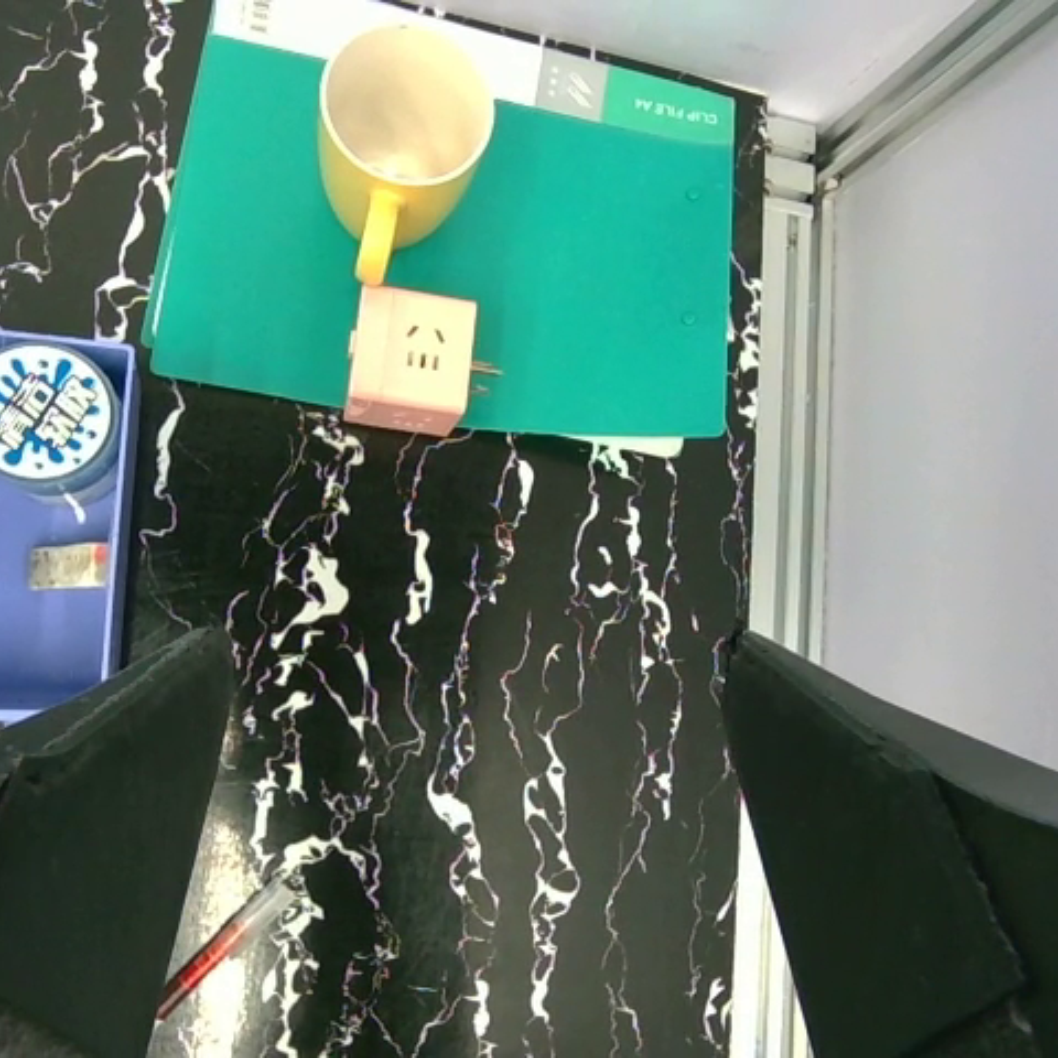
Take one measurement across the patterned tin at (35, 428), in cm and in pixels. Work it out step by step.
Real span ≈ 6.1 cm
Edges: (28, 483), (47, 345)
Span in the image = √((47 - 28)² + (483 - 345)²) = 139 px
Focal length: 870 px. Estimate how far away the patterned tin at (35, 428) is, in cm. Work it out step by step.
Distance from the camera = focal length × real span / span in the image = 870 × 6.1 / 139 = 38.2 cm
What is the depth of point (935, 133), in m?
0.53
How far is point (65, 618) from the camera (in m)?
0.43
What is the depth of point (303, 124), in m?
0.49
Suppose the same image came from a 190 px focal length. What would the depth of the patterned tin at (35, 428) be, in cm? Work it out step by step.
Distance from the camera = focal length × real span / span in the image = 190 × 6.1 / 139 = 8.3 cm
